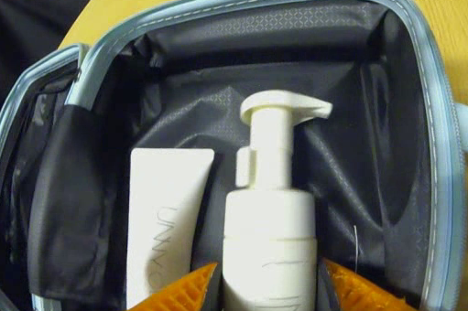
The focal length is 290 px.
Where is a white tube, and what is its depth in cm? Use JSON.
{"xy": [169, 170], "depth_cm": 18.0}
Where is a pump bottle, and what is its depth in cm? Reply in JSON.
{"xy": [271, 248], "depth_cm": 11.8}
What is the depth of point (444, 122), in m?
0.097
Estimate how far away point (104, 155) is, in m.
0.197
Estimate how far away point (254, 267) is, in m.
0.116
